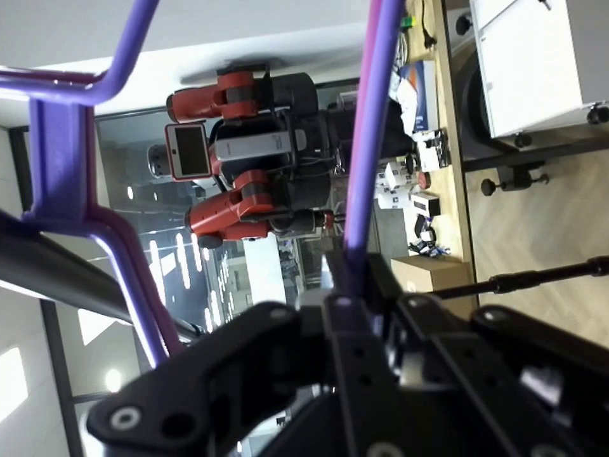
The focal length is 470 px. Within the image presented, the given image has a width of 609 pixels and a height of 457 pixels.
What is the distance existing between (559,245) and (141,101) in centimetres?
223.6

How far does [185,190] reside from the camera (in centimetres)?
401.1

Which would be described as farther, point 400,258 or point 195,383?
point 400,258

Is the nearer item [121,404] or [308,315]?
[121,404]

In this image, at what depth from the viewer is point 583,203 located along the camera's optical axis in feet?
6.405

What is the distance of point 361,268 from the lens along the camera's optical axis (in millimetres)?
160

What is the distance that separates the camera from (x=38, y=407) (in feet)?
8.102

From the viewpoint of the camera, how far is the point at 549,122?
4.317 feet

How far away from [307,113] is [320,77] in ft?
1.829

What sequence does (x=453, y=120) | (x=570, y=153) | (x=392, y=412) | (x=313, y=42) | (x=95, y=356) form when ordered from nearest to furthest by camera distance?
(x=392, y=412) → (x=453, y=120) → (x=570, y=153) → (x=313, y=42) → (x=95, y=356)

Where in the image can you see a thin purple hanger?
(57, 155)

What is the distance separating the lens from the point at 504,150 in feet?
6.551

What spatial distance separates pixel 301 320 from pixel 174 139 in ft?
6.920

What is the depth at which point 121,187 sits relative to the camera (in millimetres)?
3953

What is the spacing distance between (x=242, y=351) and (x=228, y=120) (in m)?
2.177

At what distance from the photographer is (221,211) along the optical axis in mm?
2190

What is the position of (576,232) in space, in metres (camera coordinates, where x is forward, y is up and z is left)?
(2.024, -0.018, -1.126)

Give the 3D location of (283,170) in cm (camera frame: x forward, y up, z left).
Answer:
(224.3, 28.0, 10.2)
